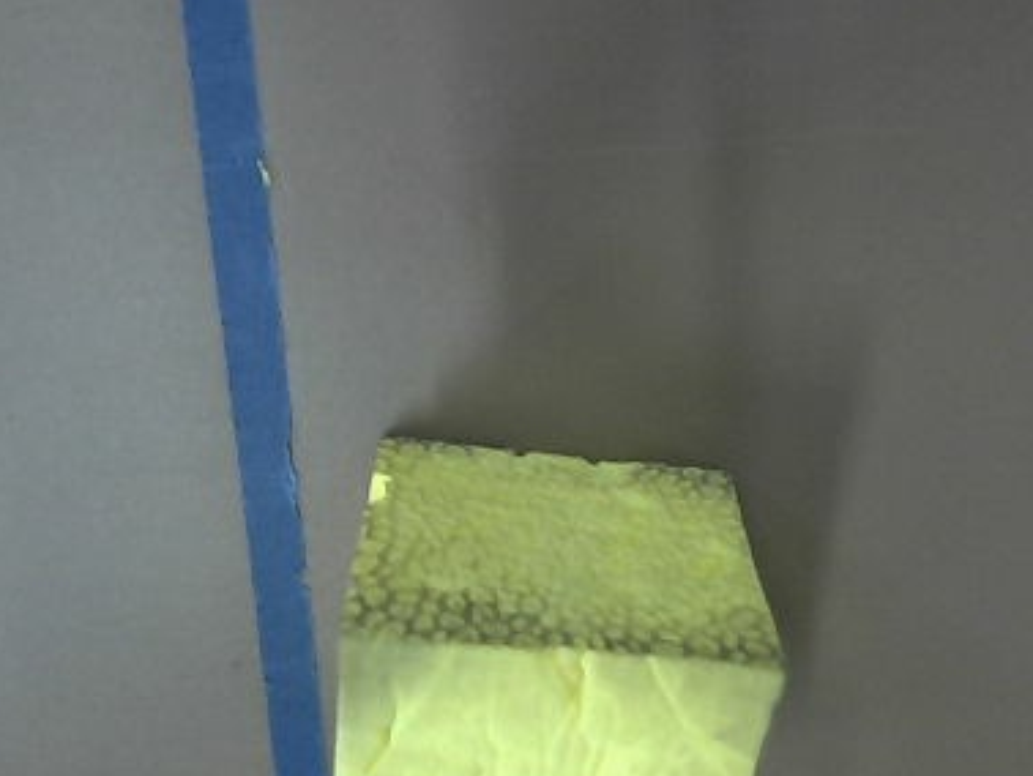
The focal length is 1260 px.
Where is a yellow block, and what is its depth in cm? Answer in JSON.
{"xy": [550, 766], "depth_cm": 16.8}
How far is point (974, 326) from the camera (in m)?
0.207
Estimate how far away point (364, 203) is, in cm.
20.0
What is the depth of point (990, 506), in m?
0.220
